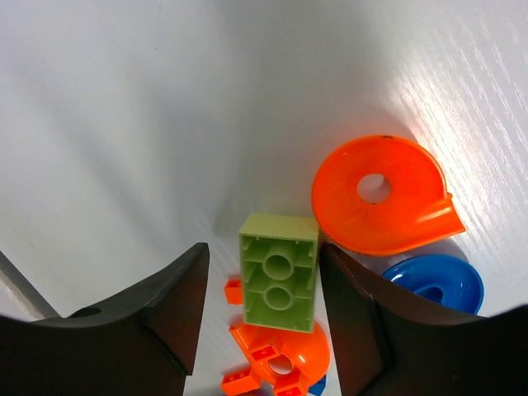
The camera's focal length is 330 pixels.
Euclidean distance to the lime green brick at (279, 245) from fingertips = 1.9 cm.
